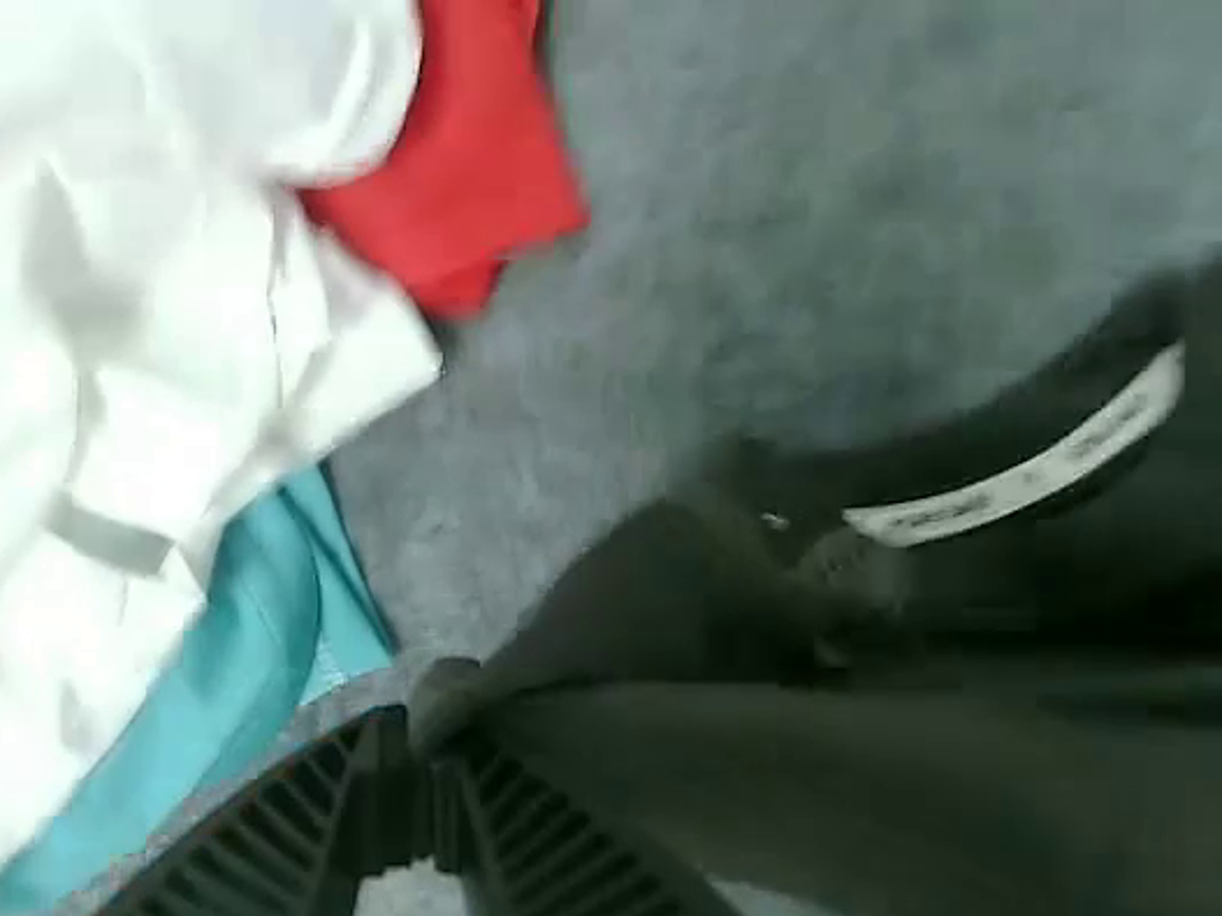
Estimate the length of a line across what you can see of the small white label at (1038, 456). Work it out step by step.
Physical span ≈ 8.0 cm
Opposite edges: (875, 539), (1182, 385)
Span in the image = √((1182 - 875)² + (539 - 385)²) = 343 px
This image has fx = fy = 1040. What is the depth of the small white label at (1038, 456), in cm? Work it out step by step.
Distance = focal length · physical span / span in the image = 1040 · 8.0 / 343 = 24.3 cm
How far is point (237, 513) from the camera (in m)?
0.252
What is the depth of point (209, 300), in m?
0.227
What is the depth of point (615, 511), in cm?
26.7
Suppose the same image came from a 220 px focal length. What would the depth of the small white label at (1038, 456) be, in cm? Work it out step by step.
Distance = focal length · physical span / span in the image = 220 · 8.0 / 343 = 5.1 cm
